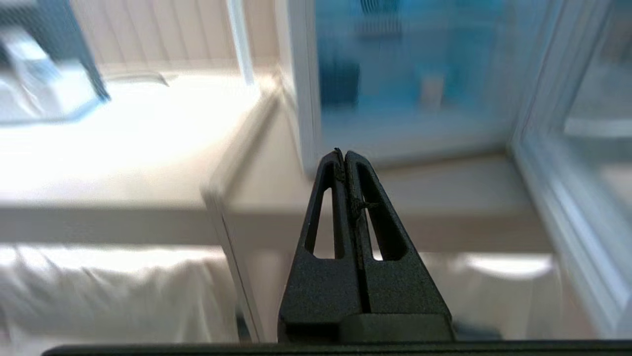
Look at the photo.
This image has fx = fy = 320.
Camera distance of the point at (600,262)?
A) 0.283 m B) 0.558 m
A
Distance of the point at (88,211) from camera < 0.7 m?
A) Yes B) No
A
